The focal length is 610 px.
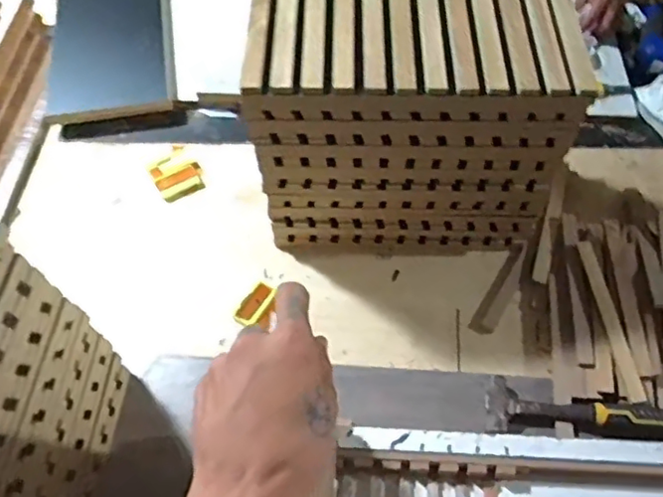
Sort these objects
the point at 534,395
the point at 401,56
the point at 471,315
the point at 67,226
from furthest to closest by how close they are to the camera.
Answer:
the point at 67,226 → the point at 471,315 → the point at 534,395 → the point at 401,56

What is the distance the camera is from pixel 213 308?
33.56 inches

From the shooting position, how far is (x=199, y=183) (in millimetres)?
935

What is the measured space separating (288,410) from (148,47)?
94.9 centimetres

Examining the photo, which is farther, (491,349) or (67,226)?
(67,226)

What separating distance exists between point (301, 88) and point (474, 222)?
0.319 m

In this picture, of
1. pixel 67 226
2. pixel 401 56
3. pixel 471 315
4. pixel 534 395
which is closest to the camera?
pixel 401 56

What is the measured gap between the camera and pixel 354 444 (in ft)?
2.219

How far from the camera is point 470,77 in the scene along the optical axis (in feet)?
1.984

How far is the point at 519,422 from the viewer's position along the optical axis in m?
0.716

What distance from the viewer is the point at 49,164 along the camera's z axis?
960mm

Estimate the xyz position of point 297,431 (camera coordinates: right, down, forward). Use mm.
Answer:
(-17, 93, 311)

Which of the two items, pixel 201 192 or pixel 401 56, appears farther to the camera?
pixel 201 192

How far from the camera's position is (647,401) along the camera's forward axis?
0.714 meters

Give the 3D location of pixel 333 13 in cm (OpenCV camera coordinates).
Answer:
(0.3, -25.4, 66.3)

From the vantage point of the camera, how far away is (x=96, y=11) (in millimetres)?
1131

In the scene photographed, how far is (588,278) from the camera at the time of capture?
2.642ft

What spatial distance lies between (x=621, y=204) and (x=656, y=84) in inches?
10.13

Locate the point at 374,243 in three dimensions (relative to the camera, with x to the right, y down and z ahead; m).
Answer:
(0.061, -0.008, 0.856)

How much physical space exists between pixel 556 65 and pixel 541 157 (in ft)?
0.364

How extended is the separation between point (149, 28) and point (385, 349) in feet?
2.390

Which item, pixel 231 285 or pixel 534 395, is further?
pixel 231 285

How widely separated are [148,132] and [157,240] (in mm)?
201
